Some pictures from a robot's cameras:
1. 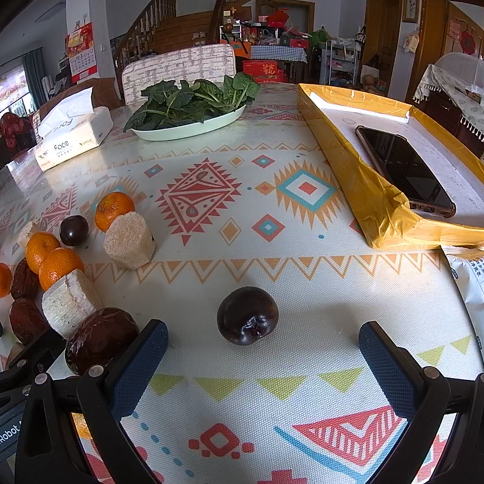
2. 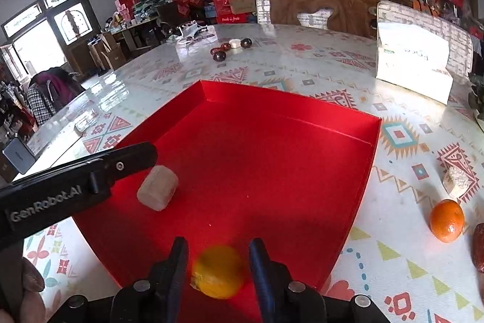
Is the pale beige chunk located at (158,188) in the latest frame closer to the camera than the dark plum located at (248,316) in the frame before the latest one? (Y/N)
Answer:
N
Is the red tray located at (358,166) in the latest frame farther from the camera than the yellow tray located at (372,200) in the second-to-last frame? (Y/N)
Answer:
Y
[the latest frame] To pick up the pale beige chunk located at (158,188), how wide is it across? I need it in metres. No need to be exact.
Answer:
0.03 m
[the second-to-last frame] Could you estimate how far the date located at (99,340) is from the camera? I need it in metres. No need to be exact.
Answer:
0.08 m
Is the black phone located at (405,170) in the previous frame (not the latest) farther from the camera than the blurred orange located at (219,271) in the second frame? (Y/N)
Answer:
Y
